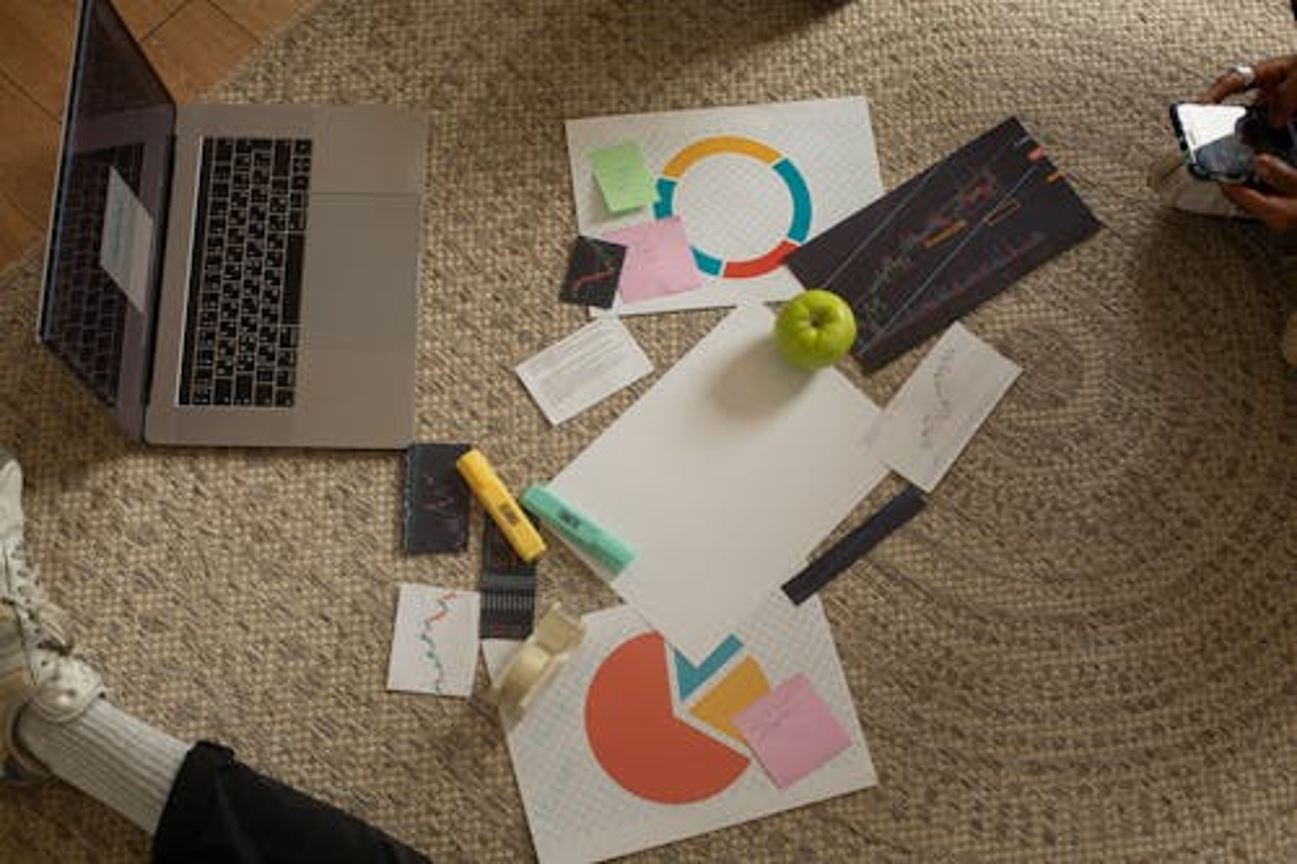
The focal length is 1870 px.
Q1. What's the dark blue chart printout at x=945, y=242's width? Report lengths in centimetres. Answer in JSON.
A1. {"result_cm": 13.5}

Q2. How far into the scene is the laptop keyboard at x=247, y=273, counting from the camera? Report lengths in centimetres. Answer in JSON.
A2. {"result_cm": 175.3}

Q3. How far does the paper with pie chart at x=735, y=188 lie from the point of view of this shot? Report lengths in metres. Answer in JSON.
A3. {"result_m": 1.796}

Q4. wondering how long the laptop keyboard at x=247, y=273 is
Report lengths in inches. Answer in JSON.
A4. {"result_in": 9.8}

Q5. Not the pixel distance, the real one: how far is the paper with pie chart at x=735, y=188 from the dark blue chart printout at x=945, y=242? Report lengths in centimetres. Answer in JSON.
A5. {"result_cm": 20.7}

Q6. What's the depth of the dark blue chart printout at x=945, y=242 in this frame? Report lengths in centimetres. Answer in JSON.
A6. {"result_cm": 178.1}

